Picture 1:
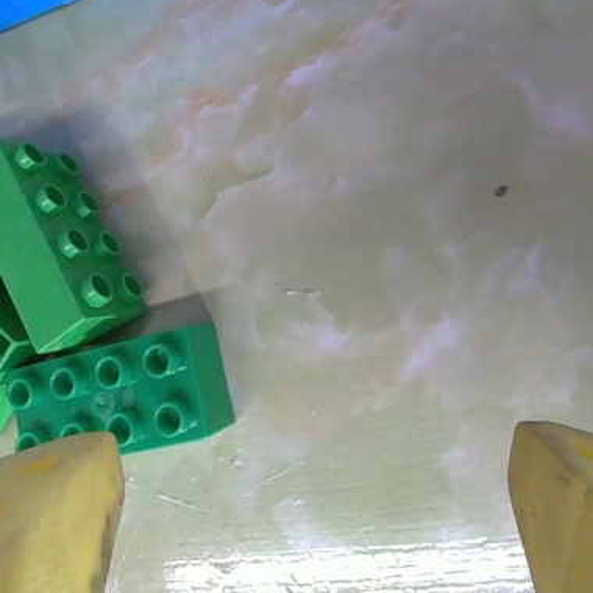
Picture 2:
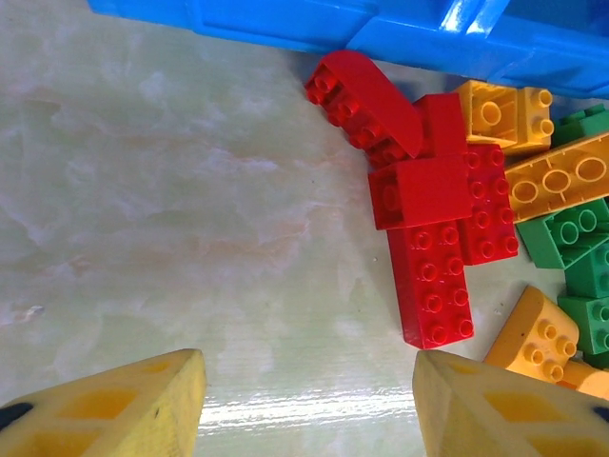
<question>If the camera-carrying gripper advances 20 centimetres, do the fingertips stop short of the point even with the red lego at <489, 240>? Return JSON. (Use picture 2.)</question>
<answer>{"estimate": false}</answer>
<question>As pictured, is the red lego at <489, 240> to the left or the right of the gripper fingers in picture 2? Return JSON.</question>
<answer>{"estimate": "right"}</answer>
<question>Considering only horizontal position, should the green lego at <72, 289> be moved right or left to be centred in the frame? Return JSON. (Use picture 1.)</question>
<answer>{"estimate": "right"}</answer>
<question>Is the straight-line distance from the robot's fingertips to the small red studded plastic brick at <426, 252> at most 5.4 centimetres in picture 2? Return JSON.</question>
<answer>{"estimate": false}</answer>
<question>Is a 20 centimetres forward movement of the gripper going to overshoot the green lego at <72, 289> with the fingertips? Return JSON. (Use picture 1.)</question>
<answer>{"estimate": true}</answer>
